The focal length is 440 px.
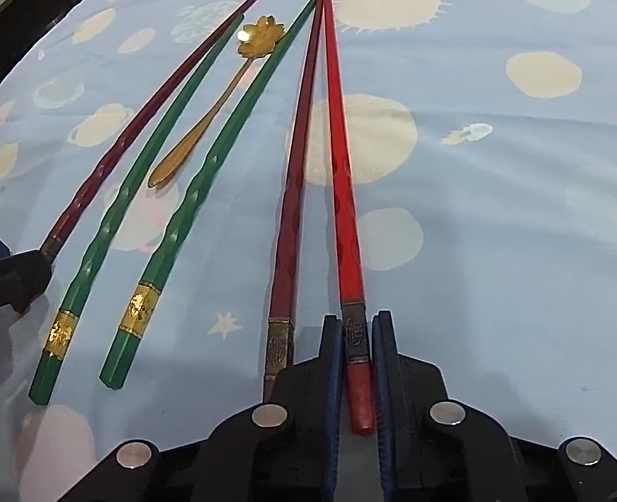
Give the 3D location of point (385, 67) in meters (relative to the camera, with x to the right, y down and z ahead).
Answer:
(0.035, -0.085, 0.188)

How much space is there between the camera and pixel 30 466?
0.131 meters

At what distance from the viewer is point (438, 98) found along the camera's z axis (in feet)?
0.559

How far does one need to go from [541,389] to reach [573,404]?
11mm

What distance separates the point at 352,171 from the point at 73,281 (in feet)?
0.406

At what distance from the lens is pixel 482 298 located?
0.125 m

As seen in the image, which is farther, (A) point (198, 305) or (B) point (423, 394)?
(A) point (198, 305)

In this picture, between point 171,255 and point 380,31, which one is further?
point 380,31

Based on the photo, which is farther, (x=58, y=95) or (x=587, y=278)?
(x=58, y=95)

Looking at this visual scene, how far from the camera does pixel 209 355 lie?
13.8cm

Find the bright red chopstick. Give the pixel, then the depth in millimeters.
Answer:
(339,179), 158 millimeters

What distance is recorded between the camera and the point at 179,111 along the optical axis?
208 mm

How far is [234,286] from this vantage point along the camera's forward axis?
14.9 centimetres

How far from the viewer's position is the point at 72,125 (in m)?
0.234

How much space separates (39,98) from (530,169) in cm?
32.5

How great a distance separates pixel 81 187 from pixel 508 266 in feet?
0.637

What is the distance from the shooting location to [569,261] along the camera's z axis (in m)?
0.121

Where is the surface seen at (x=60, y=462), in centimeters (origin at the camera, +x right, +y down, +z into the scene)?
(-9.3, 7.8, 12.9)
